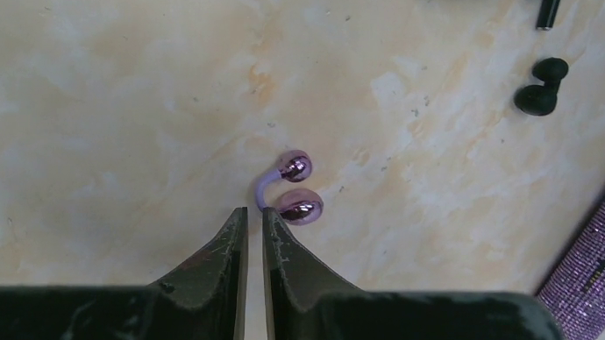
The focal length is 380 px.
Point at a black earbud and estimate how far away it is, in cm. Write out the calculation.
Location: (534, 97)
Endpoints: (528, 114), (557, 58)
Size in pixels = √((557 − 528)² + (114 − 58)²) = 63 px
True size ≈ 2.7 cm
Distance = focal length × true size ÷ size in pixels = 380 × 2.7 ÷ 63 = 16.3 cm
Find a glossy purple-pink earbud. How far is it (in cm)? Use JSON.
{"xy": [299, 205], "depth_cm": 15.7}
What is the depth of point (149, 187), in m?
0.139
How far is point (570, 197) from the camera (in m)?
0.231
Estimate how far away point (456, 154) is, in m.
0.185
